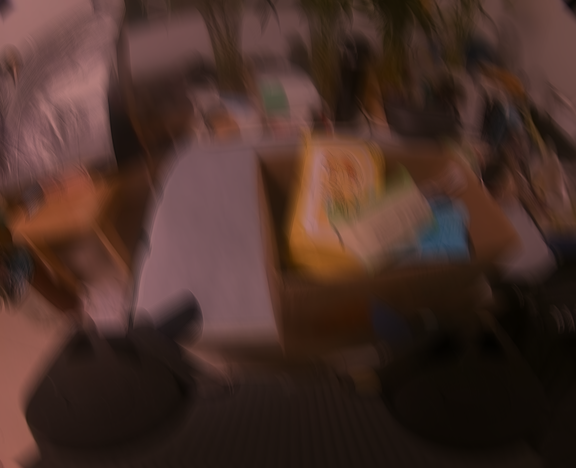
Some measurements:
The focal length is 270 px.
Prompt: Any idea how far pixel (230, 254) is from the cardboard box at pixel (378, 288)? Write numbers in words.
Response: Twenty-five centimetres.

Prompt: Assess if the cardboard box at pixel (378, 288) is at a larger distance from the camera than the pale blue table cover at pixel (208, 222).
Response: No.

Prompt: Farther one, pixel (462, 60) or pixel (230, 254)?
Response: Pixel (462, 60).

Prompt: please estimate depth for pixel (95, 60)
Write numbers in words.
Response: Forty-two centimetres.

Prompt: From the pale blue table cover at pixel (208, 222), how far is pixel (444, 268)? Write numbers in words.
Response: Thirty-six centimetres.

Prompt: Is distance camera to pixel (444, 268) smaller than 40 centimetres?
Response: Yes.

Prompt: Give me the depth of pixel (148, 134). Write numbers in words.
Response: Eighty-six centimetres.

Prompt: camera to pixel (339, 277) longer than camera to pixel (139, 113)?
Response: No.

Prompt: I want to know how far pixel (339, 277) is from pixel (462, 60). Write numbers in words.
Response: Ninety-three centimetres.

